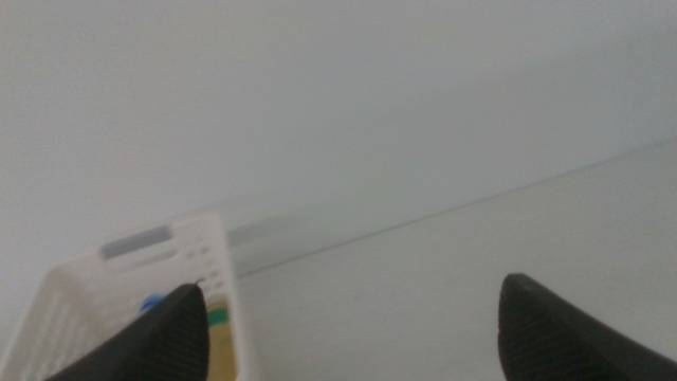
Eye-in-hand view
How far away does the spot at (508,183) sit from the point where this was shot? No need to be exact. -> 69 cm.
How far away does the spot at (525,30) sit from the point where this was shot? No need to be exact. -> 58 cm.
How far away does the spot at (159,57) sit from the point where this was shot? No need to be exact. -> 49 cm.
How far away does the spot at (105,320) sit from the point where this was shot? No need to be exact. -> 53 cm.
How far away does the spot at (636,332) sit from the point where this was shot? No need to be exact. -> 44 cm.
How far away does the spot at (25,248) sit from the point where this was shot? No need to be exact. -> 56 cm.
